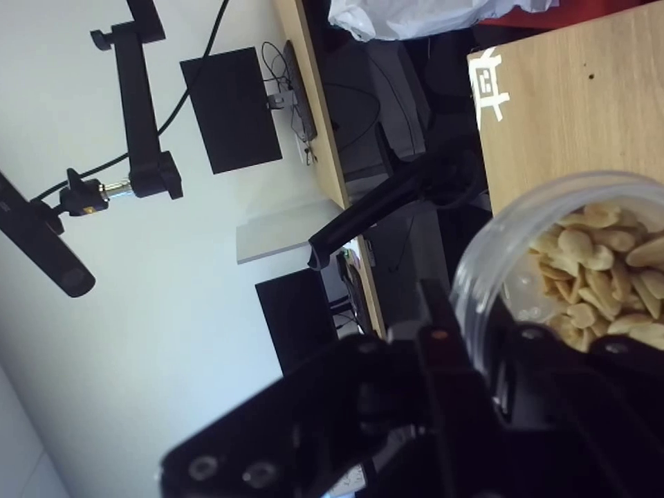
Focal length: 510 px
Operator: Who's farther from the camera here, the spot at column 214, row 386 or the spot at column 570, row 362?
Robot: the spot at column 214, row 386
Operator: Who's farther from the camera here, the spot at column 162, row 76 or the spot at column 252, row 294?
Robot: the spot at column 252, row 294
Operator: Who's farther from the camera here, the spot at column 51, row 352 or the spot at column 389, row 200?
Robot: the spot at column 51, row 352
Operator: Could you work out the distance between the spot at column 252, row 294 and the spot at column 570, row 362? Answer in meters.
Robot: 3.03 m
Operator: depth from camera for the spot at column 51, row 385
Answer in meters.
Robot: 3.08 m
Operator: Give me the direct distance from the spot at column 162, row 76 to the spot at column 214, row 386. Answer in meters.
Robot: 1.82 m
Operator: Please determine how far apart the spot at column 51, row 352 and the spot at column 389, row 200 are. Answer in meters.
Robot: 2.38 m
